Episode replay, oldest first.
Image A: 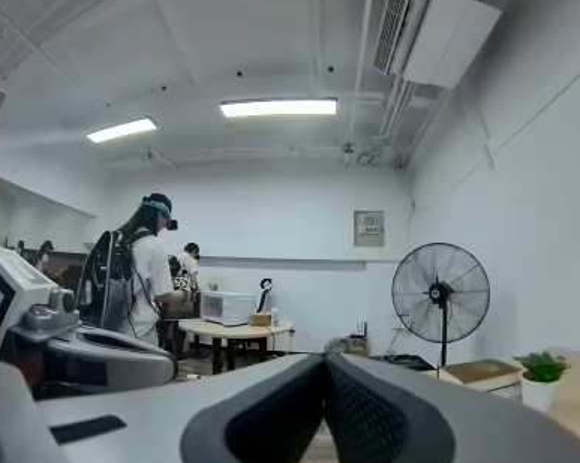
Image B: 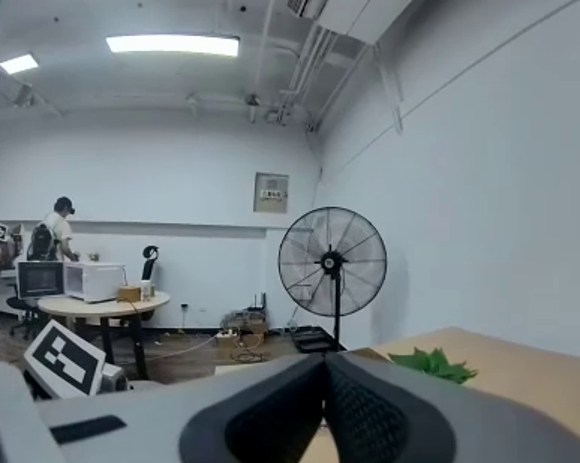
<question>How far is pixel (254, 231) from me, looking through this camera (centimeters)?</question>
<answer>Around 304 cm.</answer>
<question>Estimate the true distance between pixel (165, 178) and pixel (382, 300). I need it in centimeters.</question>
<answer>Around 289 cm.</answer>
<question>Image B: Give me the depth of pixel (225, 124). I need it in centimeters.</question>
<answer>Around 301 cm.</answer>
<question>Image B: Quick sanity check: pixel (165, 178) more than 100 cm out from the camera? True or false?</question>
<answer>True.</answer>
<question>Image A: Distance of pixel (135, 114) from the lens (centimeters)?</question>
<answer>Around 292 cm.</answer>
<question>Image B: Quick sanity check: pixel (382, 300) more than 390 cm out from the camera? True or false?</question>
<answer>False.</answer>
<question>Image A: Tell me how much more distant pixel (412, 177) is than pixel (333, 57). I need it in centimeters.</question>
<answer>Around 99 cm.</answer>
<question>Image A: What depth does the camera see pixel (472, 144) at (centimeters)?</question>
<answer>Around 159 cm.</answer>
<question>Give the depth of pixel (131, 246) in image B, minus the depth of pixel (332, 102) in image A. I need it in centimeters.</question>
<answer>68 cm.</answer>
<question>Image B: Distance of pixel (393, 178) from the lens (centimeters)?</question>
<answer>Around 157 cm.</answer>
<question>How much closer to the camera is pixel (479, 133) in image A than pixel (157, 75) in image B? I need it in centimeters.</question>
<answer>89 cm.</answer>
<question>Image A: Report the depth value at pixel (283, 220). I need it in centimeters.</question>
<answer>Around 338 cm.</answer>
